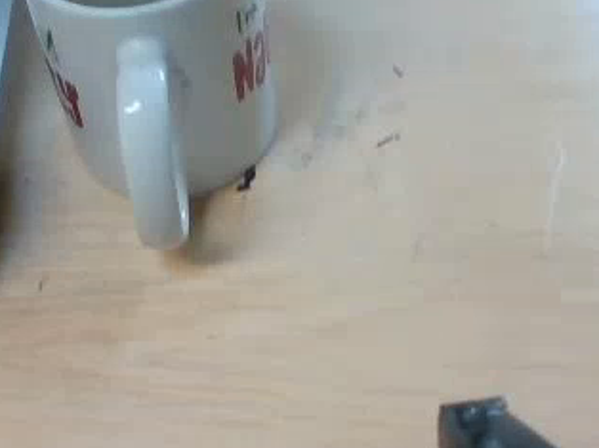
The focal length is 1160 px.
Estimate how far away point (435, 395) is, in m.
0.37
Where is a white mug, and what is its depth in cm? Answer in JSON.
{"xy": [145, 35], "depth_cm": 36.7}
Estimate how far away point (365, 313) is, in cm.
39.3
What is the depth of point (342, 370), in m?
0.38
